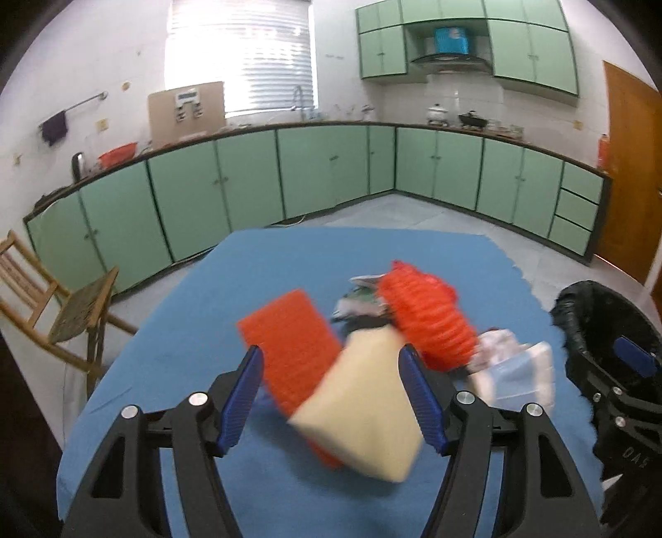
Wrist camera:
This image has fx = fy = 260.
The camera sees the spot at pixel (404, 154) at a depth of 2.1 m.
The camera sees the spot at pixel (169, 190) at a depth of 1.1 m.
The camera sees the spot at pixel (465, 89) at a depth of 1.6 m.
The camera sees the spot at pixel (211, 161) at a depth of 1.2 m.
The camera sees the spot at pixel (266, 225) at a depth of 1.6 m.
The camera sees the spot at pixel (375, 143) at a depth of 1.9 m.
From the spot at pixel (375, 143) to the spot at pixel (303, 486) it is 2.3 m.
